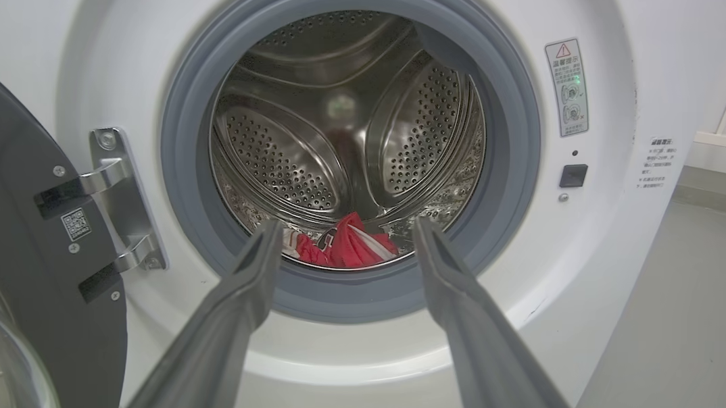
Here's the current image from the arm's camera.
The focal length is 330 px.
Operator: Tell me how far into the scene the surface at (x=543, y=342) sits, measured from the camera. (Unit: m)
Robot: 0.393 m
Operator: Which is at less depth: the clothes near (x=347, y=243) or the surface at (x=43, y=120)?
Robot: The surface at (x=43, y=120)
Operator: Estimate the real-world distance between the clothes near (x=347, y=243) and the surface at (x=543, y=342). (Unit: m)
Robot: 0.279 m
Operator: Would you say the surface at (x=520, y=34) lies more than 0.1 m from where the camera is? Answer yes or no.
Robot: Yes
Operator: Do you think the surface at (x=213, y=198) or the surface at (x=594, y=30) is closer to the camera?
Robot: The surface at (x=594, y=30)
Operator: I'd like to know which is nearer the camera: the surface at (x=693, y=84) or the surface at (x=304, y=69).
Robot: The surface at (x=693, y=84)
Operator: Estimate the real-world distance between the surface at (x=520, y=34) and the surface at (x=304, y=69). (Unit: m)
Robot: 0.429 m
